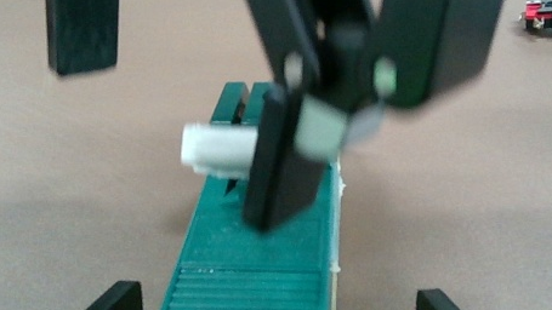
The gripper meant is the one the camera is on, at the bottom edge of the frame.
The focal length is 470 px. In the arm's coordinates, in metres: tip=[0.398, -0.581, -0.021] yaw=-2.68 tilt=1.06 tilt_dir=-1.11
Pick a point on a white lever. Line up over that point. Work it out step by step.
White lever: at (217, 145)
Where the gripper would land: (282, 306)
Offset right in the picture ~ -0.015 m
Offset up in the picture ~ 0.008 m
Picture right, in the arm's axes = (cos(yaw), sin(yaw)) = (cos(-2.68), sin(-2.68)) = (-0.895, -0.445)
Picture up, in the arm's axes = (-sin(yaw), cos(yaw)) = (0.445, -0.895)
Move = offset right * picture right + offset up * picture up = -0.015 * (-0.895, -0.445) + 0.008 * (0.445, -0.895) = (0.017, 0.000) m
New position = tip + move = (0.398, -0.581) + (0.017, 0.000) = (0.415, -0.581) m
Distance to move = sqrt(0.017**2 + 0.000**2) = 0.017 m
Lined up before the move (within 0.02 m)? 0.017 < 0.02, so yes
